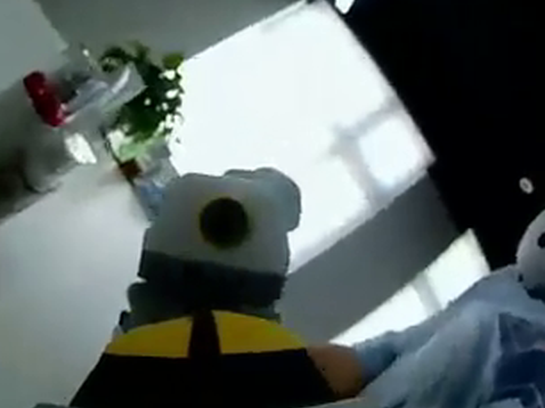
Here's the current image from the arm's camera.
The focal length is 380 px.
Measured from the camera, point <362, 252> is 2.86 m away.
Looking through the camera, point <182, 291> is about 0.19 m away.
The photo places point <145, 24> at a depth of 2.55 m.
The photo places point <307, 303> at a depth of 2.75 m.
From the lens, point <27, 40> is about 0.72 m away.
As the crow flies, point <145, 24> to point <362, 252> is 2.44 m.
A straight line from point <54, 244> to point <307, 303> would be 2.52 m long.
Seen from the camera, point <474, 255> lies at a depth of 3.12 m.
